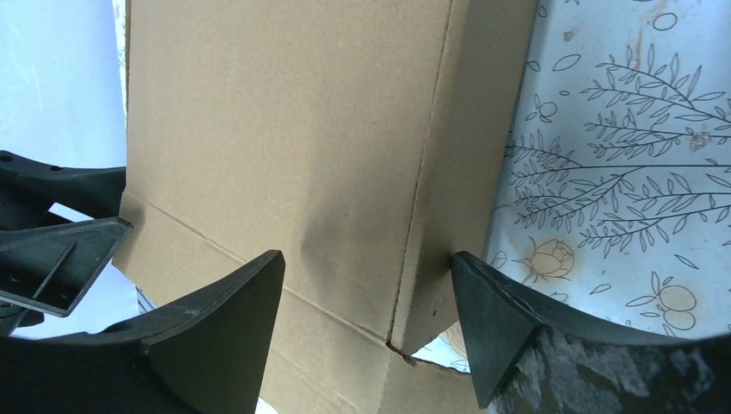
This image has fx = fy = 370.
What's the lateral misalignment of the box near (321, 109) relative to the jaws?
0.018 m to the left.
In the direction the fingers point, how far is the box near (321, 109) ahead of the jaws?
Around 0.041 m.
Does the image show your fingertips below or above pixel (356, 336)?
Above.
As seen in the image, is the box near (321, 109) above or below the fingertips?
Above.
